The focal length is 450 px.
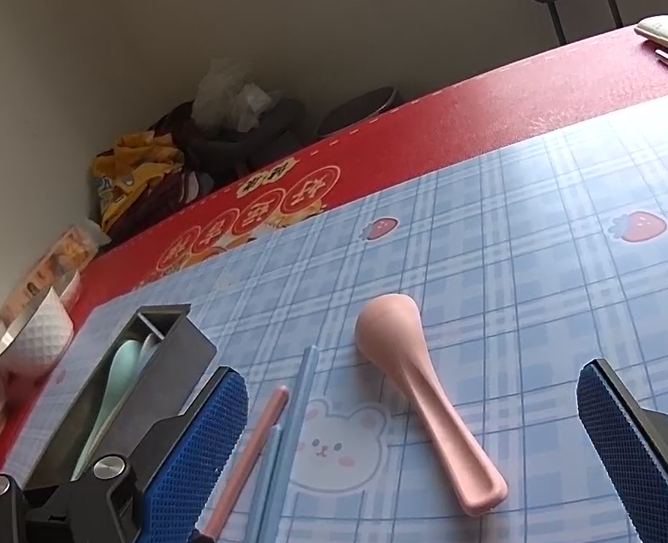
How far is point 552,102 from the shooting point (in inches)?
12.98

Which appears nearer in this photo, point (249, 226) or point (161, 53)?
point (249, 226)

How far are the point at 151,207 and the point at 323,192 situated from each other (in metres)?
0.629

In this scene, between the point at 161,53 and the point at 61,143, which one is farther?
the point at 161,53

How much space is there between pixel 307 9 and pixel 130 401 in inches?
45.38

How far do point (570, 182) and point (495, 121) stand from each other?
138mm

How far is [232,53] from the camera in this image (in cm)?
122.2

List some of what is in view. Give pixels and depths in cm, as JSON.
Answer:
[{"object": "pink spoon", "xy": [431, 403], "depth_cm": 18.1}, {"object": "pink chopstick", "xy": [255, 449], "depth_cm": 22.4}, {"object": "holder", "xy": [162, 375], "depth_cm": 28.3}]

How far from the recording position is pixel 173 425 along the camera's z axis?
9.1 cm

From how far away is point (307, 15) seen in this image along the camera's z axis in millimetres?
1106

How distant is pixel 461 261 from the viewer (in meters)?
0.247

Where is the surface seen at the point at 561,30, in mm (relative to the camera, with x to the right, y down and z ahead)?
(543, -601, 901)

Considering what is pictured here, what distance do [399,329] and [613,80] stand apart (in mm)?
292

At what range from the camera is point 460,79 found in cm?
111.0

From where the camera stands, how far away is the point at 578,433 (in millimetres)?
139

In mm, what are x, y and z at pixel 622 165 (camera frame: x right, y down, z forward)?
(170, -63, 225)

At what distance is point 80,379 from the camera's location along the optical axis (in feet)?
1.469

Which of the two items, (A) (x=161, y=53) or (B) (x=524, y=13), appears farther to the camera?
(A) (x=161, y=53)
